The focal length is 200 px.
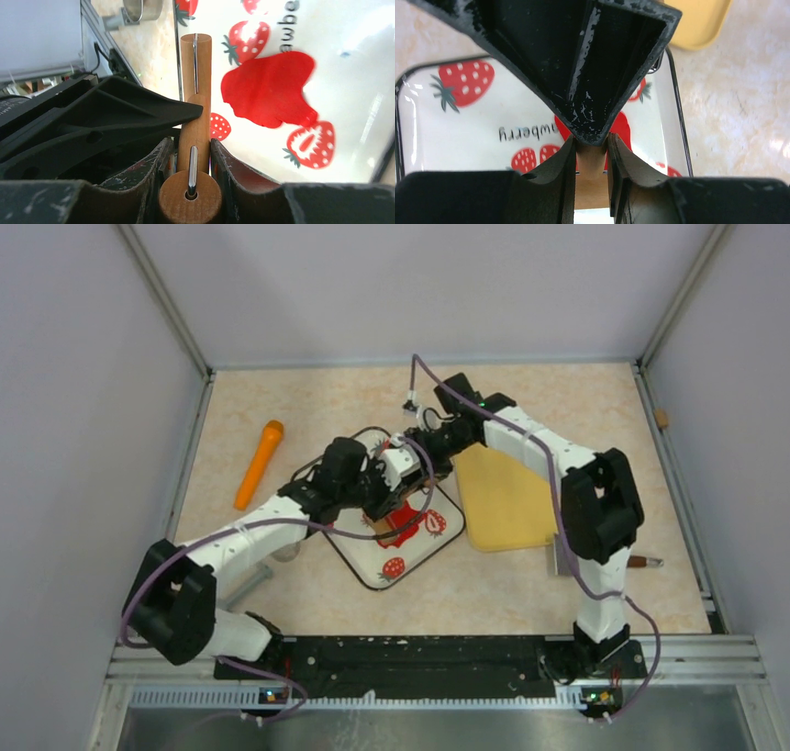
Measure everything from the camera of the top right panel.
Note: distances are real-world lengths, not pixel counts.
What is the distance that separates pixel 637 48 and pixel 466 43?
285 mm

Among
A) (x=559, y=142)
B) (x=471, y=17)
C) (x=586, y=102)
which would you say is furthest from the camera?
(x=559, y=142)

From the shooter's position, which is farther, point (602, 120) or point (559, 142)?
point (559, 142)

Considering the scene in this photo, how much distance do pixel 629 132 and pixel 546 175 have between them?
0.187 meters

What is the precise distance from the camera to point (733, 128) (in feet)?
0.830

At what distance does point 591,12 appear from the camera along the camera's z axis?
6.2 cm

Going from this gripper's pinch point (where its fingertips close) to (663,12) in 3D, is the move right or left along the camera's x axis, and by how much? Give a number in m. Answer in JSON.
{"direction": "right", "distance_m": 0.019}

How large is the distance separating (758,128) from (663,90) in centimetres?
13.1

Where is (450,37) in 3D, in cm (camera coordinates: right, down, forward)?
(-19.9, -10.2, 27.3)

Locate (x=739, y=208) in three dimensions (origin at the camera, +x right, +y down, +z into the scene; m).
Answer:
(0.023, 0.015, 0.031)

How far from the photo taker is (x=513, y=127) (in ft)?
0.850

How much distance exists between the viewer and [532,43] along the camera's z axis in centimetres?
7.6

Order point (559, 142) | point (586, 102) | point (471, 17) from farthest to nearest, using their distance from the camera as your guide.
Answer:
point (559, 142), point (586, 102), point (471, 17)

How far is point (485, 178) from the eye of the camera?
0.111 ft

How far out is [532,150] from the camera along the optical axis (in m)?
0.257

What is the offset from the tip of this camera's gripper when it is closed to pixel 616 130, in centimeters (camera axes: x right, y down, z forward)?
(2.5, 0.4, 10.3)

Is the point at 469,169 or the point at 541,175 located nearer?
the point at 541,175

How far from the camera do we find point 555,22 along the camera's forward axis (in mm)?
71

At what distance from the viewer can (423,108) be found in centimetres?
26.4

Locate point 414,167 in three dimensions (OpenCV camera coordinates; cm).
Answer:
(-23.6, 7.3, 26.0)

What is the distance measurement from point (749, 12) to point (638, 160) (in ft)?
0.949

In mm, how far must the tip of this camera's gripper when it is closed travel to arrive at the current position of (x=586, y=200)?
64

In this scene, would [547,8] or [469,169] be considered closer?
[547,8]

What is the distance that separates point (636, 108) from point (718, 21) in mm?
154

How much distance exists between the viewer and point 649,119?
0.832 ft

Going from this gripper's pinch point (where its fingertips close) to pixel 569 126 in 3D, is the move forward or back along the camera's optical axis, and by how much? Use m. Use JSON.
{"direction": "back", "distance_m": 0.045}

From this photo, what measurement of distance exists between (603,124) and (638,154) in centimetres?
16.2
